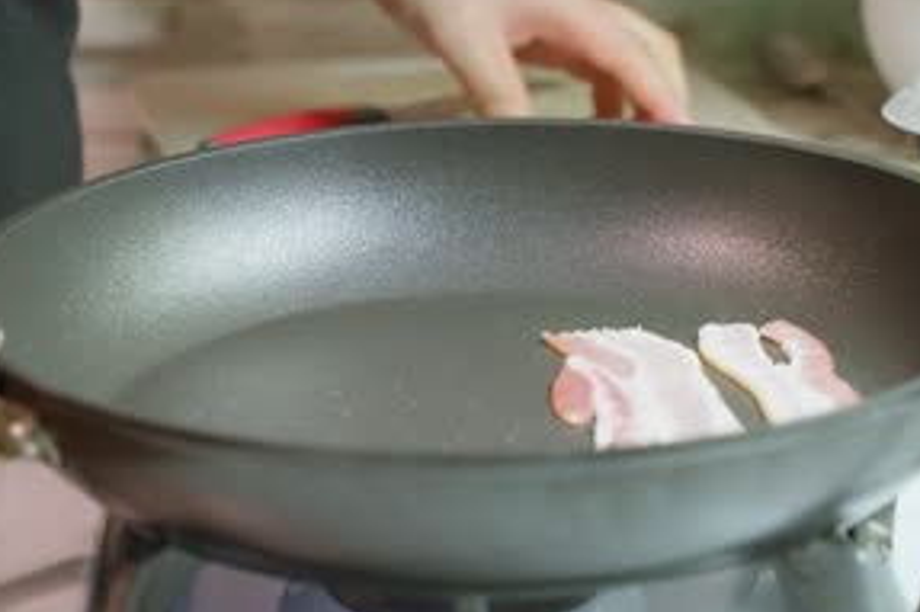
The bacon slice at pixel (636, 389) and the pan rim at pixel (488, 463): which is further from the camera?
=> The bacon slice.
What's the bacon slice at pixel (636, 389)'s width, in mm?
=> 36 mm.
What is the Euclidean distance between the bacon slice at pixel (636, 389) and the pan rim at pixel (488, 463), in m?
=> 0.172 m.
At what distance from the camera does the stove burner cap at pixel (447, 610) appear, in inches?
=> 32.9 in.
